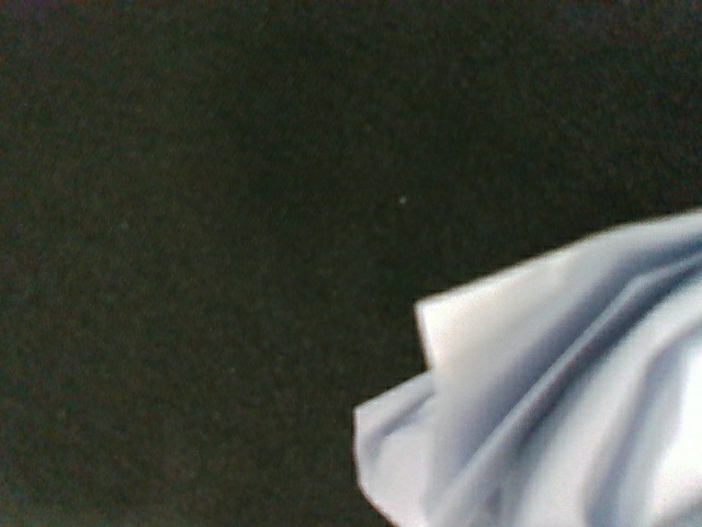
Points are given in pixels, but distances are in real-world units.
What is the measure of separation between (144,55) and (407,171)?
0.115ft

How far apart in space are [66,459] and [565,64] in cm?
7.7

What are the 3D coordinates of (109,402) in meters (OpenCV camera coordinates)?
(-0.030, 0.017, 0.082)

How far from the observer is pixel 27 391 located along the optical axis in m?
0.082

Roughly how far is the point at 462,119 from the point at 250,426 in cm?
4.5

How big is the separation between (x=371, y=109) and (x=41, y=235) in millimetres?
43

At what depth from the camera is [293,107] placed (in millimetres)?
81

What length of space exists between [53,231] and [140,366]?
2.0cm

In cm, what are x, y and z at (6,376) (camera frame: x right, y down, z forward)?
(-4.2, 1.4, 8.2)

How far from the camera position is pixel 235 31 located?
0.081m

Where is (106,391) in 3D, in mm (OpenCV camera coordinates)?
(-30, 15, 82)

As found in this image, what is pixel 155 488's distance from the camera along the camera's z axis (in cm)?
8.2

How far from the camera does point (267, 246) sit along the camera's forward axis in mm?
81

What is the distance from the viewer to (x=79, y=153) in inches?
3.23

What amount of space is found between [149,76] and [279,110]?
0.016m

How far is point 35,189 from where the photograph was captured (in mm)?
82

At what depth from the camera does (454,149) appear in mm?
81

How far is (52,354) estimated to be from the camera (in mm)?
82
